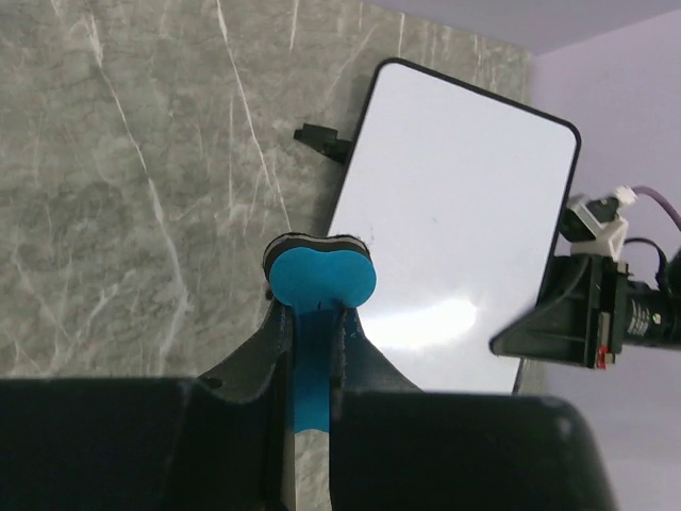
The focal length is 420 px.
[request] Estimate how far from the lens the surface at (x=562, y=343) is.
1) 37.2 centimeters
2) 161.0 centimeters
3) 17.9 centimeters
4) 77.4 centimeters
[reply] 1) 37.2 centimeters
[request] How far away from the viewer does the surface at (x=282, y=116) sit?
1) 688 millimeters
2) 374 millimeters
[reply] 2) 374 millimeters
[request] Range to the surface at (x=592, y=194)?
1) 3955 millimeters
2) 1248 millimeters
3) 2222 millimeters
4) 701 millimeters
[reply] 4) 701 millimeters
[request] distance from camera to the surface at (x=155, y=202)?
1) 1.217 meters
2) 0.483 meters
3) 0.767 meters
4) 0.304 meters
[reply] 4) 0.304 meters
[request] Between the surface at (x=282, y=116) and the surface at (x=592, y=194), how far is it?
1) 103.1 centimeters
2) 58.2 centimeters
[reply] 2) 58.2 centimeters
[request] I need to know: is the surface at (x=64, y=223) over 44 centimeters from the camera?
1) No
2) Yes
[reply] 1) No
